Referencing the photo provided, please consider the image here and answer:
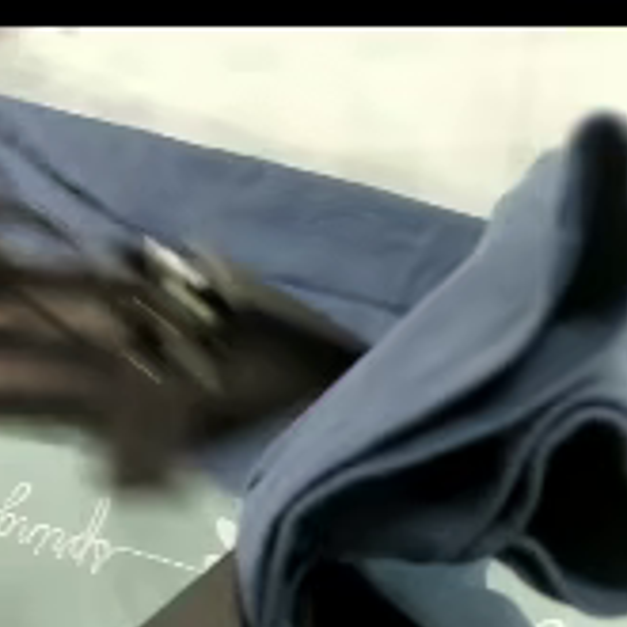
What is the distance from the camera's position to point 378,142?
402mm

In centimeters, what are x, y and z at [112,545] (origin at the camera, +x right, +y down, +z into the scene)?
(-11.4, 13.1, 47.9)

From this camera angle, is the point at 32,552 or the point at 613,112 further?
the point at 32,552

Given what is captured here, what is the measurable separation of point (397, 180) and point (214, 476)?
17.1cm

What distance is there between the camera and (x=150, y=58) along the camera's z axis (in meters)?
0.47

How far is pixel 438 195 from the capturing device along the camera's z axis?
15.24 inches

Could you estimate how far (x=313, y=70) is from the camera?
16.47 inches

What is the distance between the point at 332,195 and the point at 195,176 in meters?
0.08

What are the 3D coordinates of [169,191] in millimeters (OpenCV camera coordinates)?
(-76, -63, 460)

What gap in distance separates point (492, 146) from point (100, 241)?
0.21 metres

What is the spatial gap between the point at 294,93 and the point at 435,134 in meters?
0.08

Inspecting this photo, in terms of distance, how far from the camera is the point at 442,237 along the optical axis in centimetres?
38.6

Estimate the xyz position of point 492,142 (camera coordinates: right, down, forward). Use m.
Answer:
(0.074, -0.071, 0.376)

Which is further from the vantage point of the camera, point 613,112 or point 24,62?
point 24,62

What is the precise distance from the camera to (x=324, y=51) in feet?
1.36

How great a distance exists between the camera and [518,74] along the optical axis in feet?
1.22

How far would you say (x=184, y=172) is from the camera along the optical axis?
455mm

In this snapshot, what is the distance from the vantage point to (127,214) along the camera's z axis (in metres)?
0.47

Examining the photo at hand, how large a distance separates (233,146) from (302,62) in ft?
0.17
